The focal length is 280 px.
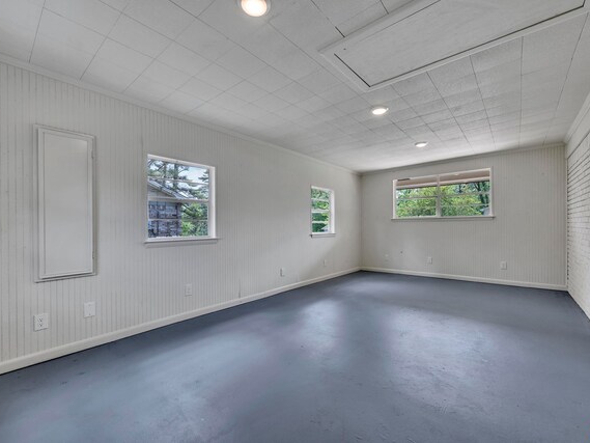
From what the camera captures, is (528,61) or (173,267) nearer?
(528,61)

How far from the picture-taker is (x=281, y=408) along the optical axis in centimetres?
186

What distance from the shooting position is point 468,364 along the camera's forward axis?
94.7 inches

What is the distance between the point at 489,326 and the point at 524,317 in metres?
0.67

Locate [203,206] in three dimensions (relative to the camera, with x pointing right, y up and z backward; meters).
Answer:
(-1.29, 0.21, -3.99)

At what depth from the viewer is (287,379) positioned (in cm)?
221

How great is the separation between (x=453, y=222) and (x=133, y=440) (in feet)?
20.8

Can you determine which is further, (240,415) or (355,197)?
(355,197)

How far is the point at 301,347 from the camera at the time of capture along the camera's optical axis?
279 cm

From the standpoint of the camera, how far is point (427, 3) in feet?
5.64

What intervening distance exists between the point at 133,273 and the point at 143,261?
0.16 meters

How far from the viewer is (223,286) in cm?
409

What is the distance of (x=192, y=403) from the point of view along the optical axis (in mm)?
1941

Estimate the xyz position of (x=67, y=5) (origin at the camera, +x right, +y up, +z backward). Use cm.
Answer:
(-146, 139, -182)

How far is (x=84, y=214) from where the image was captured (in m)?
2.79

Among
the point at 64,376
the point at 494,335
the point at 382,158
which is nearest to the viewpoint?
the point at 64,376

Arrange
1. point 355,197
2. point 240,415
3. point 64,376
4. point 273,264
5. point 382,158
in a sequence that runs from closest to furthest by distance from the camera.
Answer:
point 240,415, point 64,376, point 273,264, point 382,158, point 355,197

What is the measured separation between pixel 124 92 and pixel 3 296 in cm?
220

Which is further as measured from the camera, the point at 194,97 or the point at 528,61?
the point at 194,97

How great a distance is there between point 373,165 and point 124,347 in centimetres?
575

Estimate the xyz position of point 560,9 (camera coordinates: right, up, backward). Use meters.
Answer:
(1.72, 1.37, -1.77)

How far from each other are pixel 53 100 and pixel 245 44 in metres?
1.95

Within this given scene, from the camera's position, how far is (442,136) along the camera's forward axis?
442 centimetres
